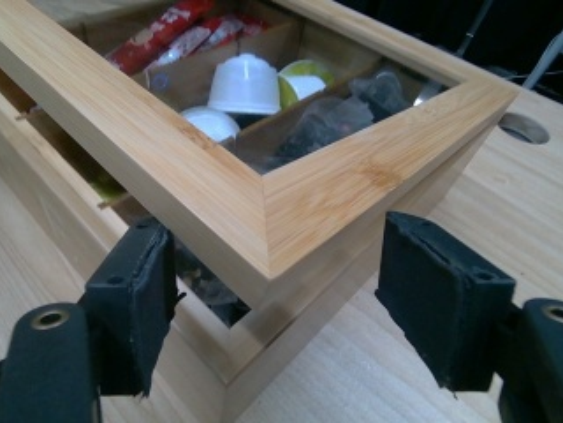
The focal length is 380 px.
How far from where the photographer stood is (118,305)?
62mm

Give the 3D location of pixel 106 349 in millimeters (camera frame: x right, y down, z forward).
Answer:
(-30, 24, 64)

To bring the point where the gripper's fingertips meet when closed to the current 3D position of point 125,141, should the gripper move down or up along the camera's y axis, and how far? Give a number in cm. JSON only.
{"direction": "up", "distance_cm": 2.4}

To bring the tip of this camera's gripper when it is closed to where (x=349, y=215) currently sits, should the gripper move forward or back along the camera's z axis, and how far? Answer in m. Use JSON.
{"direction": "back", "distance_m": 0.021}

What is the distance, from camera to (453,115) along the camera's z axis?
0.591ft

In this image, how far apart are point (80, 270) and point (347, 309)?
0.475 feet

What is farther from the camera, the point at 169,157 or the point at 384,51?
the point at 384,51

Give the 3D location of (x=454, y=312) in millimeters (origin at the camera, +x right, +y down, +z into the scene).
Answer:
(31, 18, 73)

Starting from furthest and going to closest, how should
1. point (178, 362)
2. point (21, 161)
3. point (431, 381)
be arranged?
point (431, 381) > point (21, 161) > point (178, 362)

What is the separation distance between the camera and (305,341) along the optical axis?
182 mm

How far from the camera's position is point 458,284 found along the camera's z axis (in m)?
0.072

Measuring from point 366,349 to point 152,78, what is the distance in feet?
0.614

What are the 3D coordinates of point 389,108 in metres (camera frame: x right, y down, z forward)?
(0.061, -0.059, 0.224)

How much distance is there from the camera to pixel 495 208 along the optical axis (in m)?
0.295

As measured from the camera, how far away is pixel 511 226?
28.5 centimetres

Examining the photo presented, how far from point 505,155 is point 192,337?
32.9 cm

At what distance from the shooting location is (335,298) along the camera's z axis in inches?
7.07

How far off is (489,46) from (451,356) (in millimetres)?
2246

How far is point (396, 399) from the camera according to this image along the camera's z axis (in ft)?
0.617

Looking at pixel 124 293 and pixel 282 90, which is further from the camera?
pixel 282 90

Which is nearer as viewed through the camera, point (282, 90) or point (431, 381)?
point (431, 381)

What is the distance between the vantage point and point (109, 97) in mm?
108

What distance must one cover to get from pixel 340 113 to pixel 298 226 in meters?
0.138

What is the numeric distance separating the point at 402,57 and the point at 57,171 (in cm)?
21.5

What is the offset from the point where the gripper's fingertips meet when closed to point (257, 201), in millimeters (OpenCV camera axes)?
(-4, -9, -25)

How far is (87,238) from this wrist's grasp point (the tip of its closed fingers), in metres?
0.078

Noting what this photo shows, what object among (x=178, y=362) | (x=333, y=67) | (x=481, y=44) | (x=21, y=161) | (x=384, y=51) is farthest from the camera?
(x=481, y=44)
